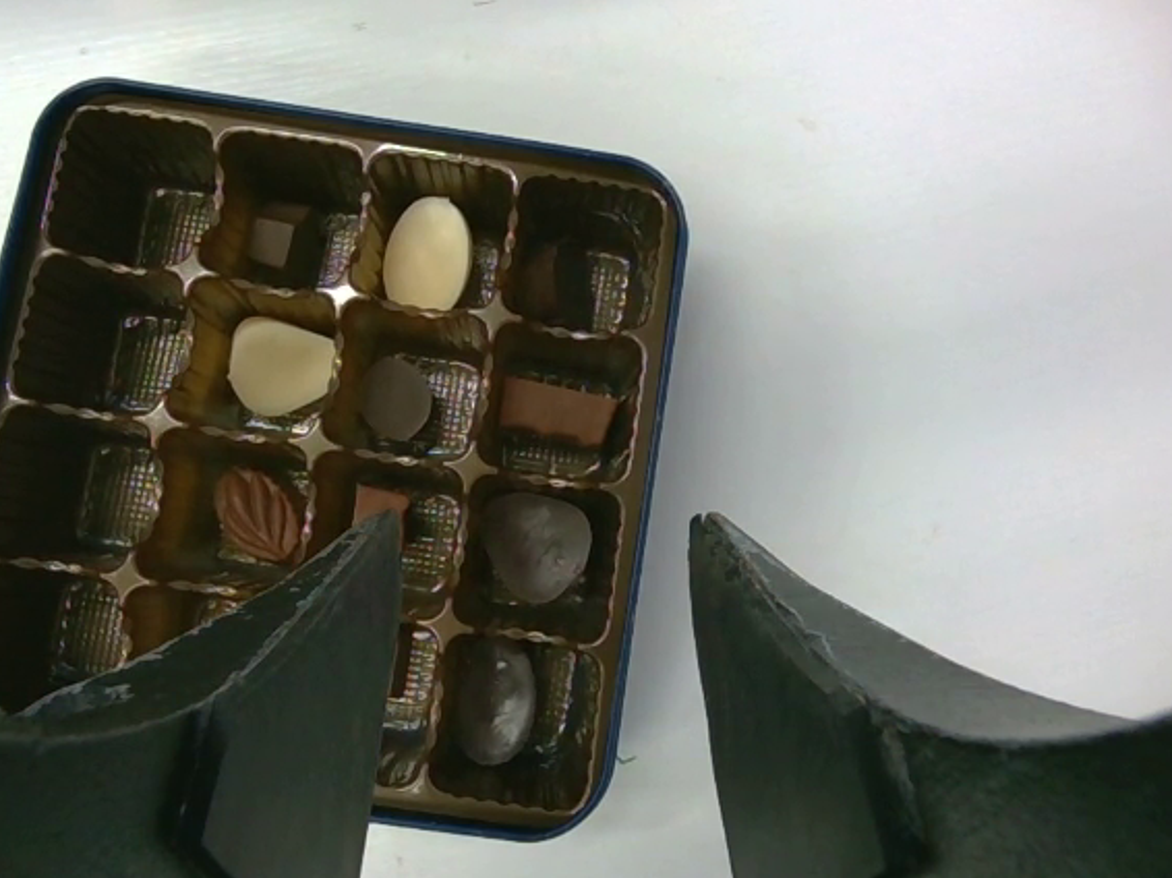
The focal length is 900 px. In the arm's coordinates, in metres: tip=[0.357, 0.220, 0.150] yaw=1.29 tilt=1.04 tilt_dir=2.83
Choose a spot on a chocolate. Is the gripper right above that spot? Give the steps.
Chocolate: at (535, 529)
Spot straight below the gripper: (525, 547)
Gap right in the picture: about 0.003 m
Gap up in the picture: about 0.005 m
Picture right, in the arm's axes = (cos(yaw), sin(yaw)) = (cos(1.29), sin(1.29)) = (0.277, 0.961)
Picture up, in the arm's axes = (-sin(yaw), cos(yaw)) = (-0.961, 0.277)
Move = gap right * picture right + gap up * picture up = 0.003 * (0.277, 0.961) + 0.005 * (-0.961, 0.277) = (-0.004, 0.004) m
New position = tip + move = (0.357, 0.220) + (-0.004, 0.004) = (0.353, 0.224) m
Length of the move = sqrt((-0.004)^2 + 0.004^2) = 0.006 m
Lined up (within 0.02 m)? 0.006 < 0.02, so yes
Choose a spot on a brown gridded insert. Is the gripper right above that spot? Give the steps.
Brown gridded insert: at (218, 214)
Spot straight below the gripper: (525, 547)
Gap right in the picture: about -0.088 m
Gap up in the picture: about 0.093 m
Picture right, in the arm's axes = (cos(yaw), sin(yaw)) = (cos(1.29), sin(1.29)) = (0.277, 0.961)
Picture up, in the arm's axes = (-sin(yaw), cos(yaw)) = (-0.961, 0.277)
Move = gap right * picture right + gap up * picture up = -0.088 * (0.277, 0.961) + 0.093 * (-0.961, 0.277) = (-0.114, -0.059) m
New position = tip + move = (0.357, 0.220) + (-0.114, -0.059) = (0.243, 0.161) m
Length of the move = sqrt((-0.114)^2 + (-0.059)^2) = 0.128 m
Lined up (within 0.02 m)? 0.128 >= 0.02, so no
